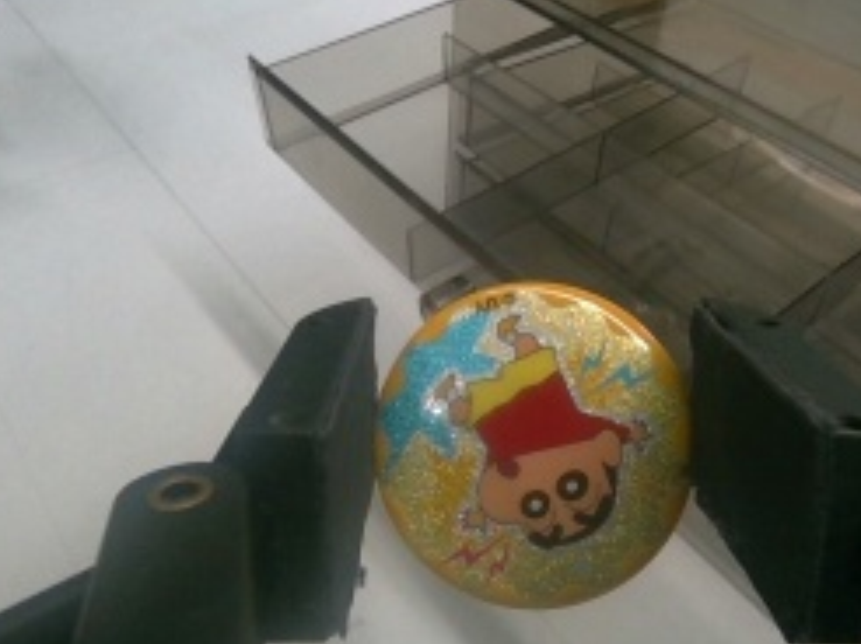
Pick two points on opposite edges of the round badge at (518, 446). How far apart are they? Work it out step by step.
Physical span ≈ 3.6 cm
Opposite edges: (379, 446), (687, 446)
Span in the image = 687 − 379 = 308 px
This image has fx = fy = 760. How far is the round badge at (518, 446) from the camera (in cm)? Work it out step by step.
Depth = focal length × physical span / span in the image = 760 × 3.6 / 308 = 8.9 cm
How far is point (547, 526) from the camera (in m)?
0.085
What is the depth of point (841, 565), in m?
0.070
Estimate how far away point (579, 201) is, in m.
0.215
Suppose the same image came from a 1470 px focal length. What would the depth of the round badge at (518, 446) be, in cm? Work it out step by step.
Depth = focal length × physical span / span in the image = 1470 × 3.6 / 308 = 17.2 cm
